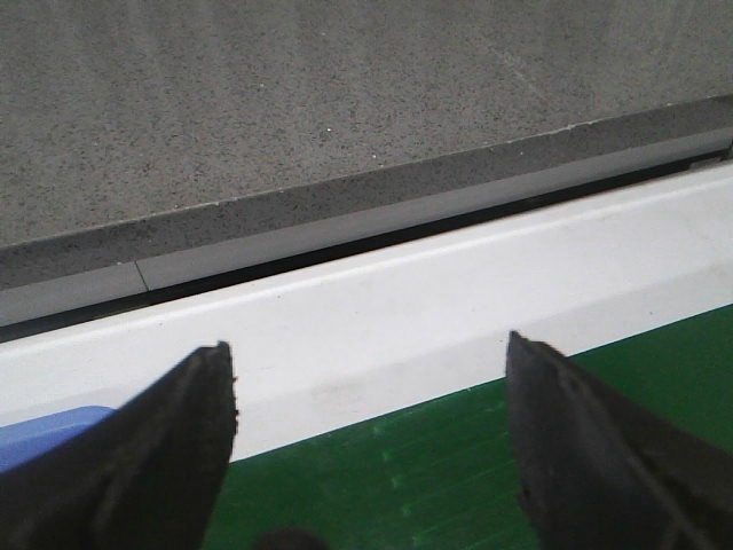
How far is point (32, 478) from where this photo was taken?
6.8cm

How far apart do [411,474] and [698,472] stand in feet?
0.826

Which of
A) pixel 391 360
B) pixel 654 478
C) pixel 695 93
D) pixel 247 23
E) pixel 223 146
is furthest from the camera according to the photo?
pixel 247 23

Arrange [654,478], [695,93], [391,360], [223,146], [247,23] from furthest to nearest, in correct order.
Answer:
[247,23]
[695,93]
[223,146]
[391,360]
[654,478]

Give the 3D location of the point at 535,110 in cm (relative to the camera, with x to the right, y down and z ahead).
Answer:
(14.8, -12.2, 49.6)

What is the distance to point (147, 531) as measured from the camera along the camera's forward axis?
0.254 feet

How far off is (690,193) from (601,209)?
0.092m

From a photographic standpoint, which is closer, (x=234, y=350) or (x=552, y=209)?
(x=234, y=350)

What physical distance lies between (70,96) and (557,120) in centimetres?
44.4

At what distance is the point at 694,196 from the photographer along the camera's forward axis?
54.6 cm

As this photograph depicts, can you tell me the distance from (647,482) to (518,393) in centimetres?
3.9

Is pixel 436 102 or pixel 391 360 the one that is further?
pixel 436 102

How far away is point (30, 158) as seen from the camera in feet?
1.522

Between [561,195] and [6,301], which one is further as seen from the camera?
[561,195]

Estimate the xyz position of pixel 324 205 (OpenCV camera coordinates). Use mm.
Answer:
(-35, -36, 455)

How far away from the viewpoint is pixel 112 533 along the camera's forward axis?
2.75 inches

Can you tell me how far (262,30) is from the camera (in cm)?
61.8

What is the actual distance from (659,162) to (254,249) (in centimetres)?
41.9

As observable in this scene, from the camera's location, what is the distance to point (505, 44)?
1.918ft

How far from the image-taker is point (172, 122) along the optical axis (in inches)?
19.59

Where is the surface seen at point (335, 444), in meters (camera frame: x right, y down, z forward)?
(-0.018, 0.108, 0.313)

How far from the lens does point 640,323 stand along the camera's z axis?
17.41 inches

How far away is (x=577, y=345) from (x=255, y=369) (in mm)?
244
